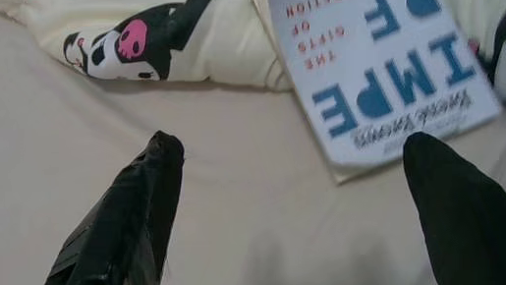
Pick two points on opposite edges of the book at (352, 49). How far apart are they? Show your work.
Physical size ≈ 14.1 cm
Edge pixels: (291, 78), (446, 6)
Apparent size = √((446 - 291)² + (78 - 6)²) = 171 px
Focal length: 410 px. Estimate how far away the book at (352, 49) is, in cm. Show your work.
Distance from the camera = focal length · physical size / apparent size = 410 · 14.1 / 171 = 33.8 cm
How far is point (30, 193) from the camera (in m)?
0.444
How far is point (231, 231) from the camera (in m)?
0.341
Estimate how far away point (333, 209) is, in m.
0.323
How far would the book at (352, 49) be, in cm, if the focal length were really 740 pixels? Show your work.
Distance from the camera = focal length · physical size / apparent size = 740 · 14.1 / 171 = 61.0 cm
